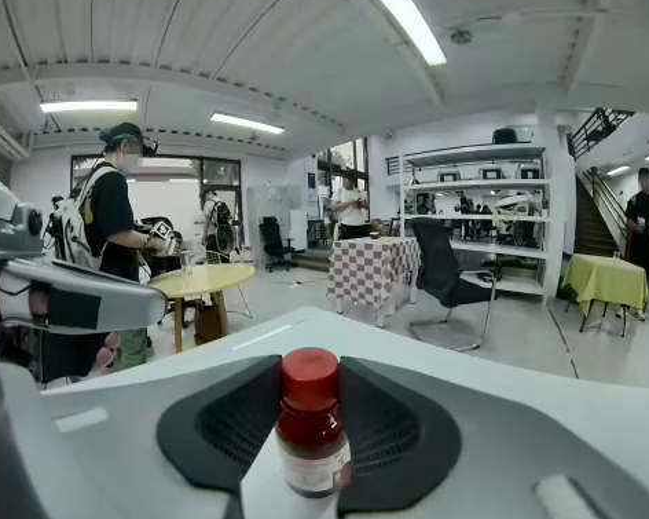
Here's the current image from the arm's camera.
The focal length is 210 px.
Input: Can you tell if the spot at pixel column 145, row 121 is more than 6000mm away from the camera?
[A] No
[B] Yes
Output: [A]
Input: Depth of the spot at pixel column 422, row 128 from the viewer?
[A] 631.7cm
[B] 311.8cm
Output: [A]
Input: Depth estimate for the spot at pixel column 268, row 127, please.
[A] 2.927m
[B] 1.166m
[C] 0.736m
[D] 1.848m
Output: [A]
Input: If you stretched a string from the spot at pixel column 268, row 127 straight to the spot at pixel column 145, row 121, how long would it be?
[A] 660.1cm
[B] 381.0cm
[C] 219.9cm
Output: [C]
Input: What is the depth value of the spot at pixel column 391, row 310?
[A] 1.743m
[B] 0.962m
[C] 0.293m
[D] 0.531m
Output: [A]
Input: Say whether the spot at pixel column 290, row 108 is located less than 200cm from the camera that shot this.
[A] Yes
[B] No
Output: [B]
